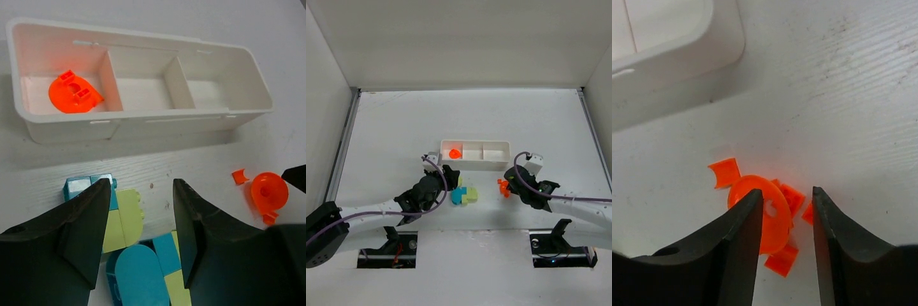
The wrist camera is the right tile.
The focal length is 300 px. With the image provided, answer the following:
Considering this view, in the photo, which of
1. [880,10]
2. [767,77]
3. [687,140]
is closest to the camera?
[880,10]

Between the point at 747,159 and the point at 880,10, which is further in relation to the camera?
the point at 747,159

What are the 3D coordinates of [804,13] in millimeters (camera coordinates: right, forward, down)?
(24, 174, -83)

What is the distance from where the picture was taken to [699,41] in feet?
0.452

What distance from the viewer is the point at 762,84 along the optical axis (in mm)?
186

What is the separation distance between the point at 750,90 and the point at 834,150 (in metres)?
0.065

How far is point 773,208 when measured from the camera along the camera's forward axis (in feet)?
0.559

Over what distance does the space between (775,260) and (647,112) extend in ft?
0.438

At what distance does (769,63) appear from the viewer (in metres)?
0.183

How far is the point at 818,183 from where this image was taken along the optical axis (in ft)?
0.583

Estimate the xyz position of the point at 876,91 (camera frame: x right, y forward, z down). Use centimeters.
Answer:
(6.3, 16.3, -3.5)

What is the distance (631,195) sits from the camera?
22.5cm

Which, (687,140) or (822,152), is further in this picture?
(687,140)

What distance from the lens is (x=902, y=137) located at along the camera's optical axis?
0.524 ft

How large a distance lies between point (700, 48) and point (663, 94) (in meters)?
0.073

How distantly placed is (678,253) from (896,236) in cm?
13.5

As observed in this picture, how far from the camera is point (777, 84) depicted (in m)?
0.182

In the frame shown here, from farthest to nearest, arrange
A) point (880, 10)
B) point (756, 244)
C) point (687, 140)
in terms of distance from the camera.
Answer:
point (687, 140)
point (880, 10)
point (756, 244)

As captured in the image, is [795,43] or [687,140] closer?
[795,43]

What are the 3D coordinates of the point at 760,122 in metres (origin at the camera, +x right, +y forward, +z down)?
(-0.002, 0.188, -0.019)

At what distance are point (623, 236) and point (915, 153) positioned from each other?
8.37 inches

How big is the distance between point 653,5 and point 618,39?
3.5 cm

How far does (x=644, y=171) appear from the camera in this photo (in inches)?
8.65
